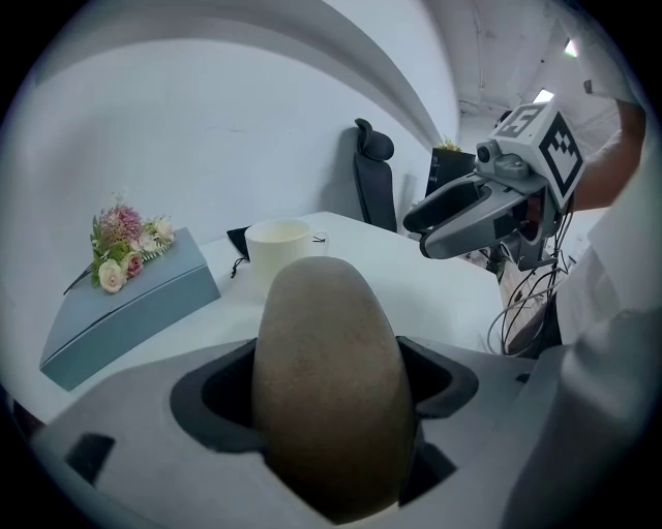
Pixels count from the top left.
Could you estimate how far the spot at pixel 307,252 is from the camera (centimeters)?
Approximately 19.4 centimeters.
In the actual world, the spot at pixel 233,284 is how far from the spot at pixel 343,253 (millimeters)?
About 228 millimeters, straight-line.
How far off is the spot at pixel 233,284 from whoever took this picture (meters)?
Close to 0.237 meters.
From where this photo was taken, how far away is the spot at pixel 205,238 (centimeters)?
Maybe 36.4 centimeters.
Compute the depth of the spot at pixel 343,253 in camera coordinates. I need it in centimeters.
34.3 centimeters, roughly.
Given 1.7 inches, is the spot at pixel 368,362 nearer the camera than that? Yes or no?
no
